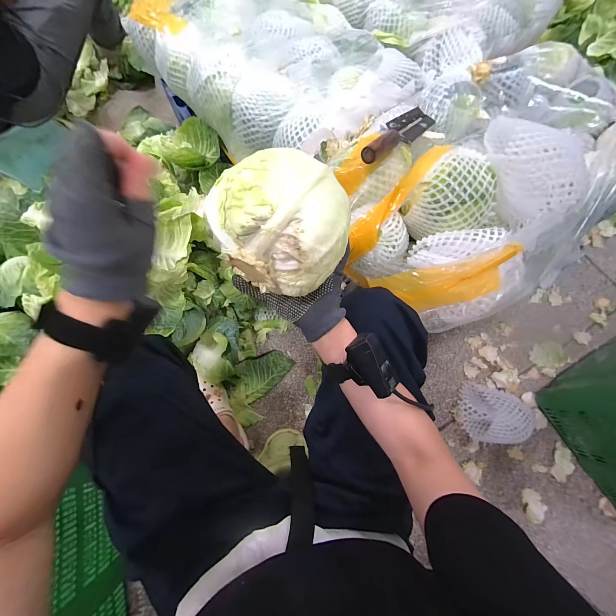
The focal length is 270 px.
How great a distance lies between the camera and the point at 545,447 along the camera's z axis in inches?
28.43

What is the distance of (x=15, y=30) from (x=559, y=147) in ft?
4.309

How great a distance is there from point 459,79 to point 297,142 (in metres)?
0.383

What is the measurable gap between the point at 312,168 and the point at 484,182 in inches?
14.46

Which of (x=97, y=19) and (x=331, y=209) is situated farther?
(x=97, y=19)

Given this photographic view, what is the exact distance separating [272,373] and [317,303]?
0.506 m

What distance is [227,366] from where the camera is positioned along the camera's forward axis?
0.685 meters

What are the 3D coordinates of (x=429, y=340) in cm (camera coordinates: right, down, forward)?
(36.9, 9.9, 82.3)

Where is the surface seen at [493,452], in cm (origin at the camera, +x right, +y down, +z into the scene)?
(50.6, 39.5, 74.0)

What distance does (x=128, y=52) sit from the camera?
108.8 centimetres

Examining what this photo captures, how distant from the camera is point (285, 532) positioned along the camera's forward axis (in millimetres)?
325

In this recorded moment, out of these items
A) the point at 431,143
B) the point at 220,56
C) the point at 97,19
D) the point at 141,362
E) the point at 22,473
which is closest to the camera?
the point at 22,473

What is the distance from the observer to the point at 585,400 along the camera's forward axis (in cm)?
63.7

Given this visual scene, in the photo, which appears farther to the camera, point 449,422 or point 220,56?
point 449,422

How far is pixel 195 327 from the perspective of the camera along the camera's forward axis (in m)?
0.650

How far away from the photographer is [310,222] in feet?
0.770

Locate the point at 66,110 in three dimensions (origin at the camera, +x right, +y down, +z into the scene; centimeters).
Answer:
(-95.8, -78.3, 107.7)

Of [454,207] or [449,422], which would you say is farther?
[449,422]

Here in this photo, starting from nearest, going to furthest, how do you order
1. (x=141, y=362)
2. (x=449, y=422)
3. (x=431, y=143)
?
(x=141, y=362)
(x=431, y=143)
(x=449, y=422)

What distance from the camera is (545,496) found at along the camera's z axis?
0.690 m

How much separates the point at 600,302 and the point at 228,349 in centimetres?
118.6

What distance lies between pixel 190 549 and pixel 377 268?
50.0 cm

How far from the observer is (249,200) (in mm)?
235
